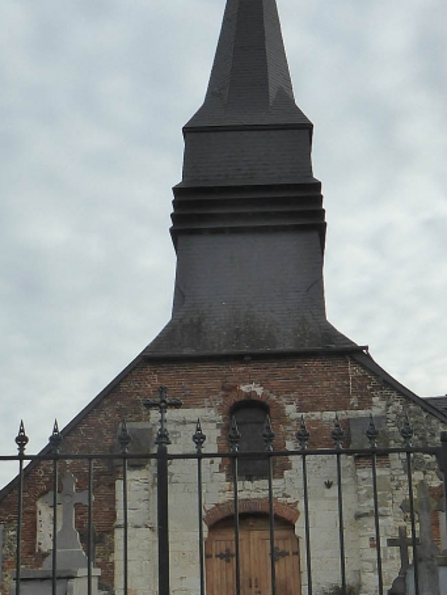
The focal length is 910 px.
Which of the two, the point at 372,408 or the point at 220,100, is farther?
the point at 220,100

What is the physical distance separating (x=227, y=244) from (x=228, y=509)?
6663 millimetres

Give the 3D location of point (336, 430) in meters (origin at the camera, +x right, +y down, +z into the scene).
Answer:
(0.58, 0.69, 4.66)

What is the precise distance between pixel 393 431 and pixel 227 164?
8260 mm

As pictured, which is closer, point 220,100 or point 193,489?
point 193,489

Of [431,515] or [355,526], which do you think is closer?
[431,515]

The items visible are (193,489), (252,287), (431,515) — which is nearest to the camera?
(431,515)

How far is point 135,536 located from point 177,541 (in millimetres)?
842

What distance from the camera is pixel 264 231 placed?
21923mm

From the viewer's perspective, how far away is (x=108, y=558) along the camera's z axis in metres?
17.1

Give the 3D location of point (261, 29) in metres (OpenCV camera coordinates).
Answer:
(1.03, -7.30, 25.43)

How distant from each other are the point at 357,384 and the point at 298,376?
1243 millimetres

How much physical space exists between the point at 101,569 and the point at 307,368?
5.96 meters

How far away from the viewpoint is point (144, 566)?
17.4 m

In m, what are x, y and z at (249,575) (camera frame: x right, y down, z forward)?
(0.50, 5.31, 17.00)

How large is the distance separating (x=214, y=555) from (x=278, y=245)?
7.70 metres

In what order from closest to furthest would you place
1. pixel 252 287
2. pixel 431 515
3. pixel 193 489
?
pixel 431 515, pixel 193 489, pixel 252 287

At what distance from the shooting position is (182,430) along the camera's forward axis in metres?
18.9

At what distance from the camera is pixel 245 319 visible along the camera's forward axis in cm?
2035

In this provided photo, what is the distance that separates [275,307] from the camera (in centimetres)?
2061

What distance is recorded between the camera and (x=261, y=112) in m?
23.8

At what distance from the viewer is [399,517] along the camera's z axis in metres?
16.6

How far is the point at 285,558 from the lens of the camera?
17.0m
